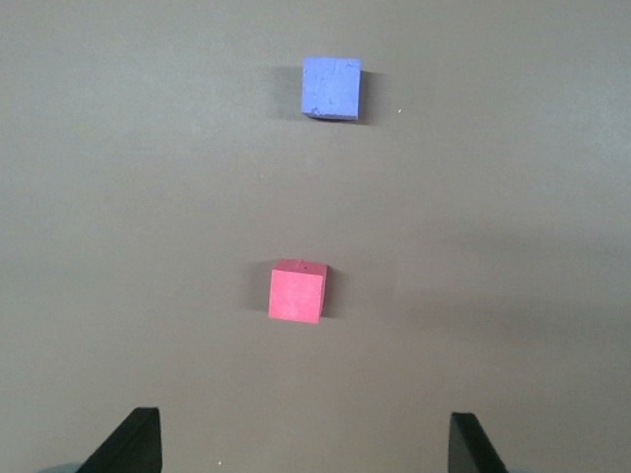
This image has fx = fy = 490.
**Question:** Estimate the distance between the camera and point <572, 168>. A rough figure will do.
**Answer:** 574 millimeters

**Question:** For this image, determine the depth of point <48, 186>. A rough figure will do.
**Answer:** 638 millimeters

**Question:** Give the depth of point <283, 378> relative to the camera. A rough figure will do.
**Answer:** 650 millimeters

**Question:** Give the depth of point <287, 383> relative to the camera. A rough figure will do.
**Answer:** 651 millimeters

**Question:** How far is point <477, 119> from me, looking through this camera? A rough figure will do.
**Answer:** 575 millimeters

